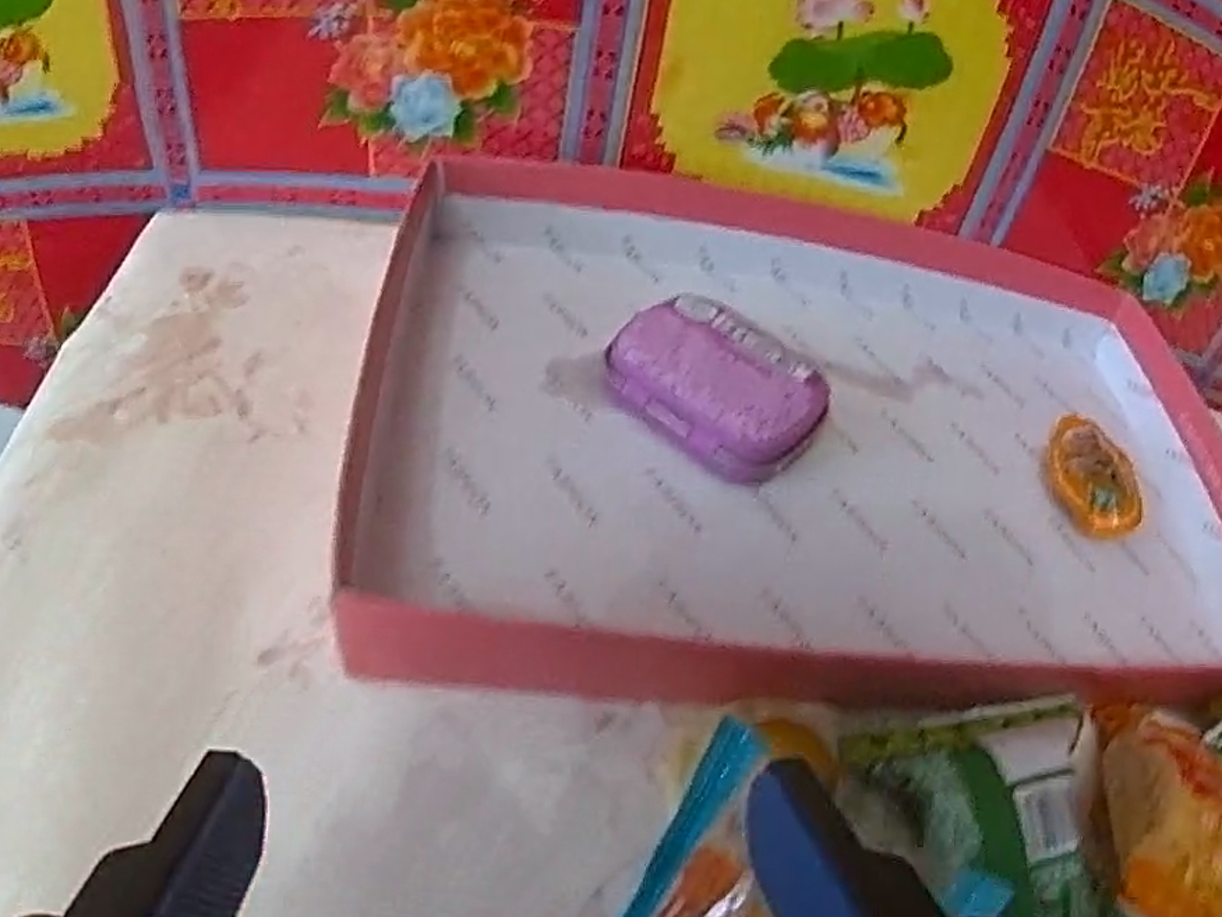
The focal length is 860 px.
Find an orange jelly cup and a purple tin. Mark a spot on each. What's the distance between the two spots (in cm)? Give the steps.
Orange jelly cup: at (1095, 479), depth ≈ 21.3 cm
Purple tin: at (712, 402), depth ≈ 21.2 cm
Gap across the image ≈ 12.8 cm
Depth gap = 21.3 - 21.2 = 0.1 cm
Total distance = √(gap across the image² + depth gap²) = √(12.8² + 0.1²) = 12.8 cm
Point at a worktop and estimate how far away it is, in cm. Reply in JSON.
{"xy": [91, 598], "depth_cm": 18.1}
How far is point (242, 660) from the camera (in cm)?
17.8
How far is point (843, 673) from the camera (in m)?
0.16
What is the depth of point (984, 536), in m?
0.22
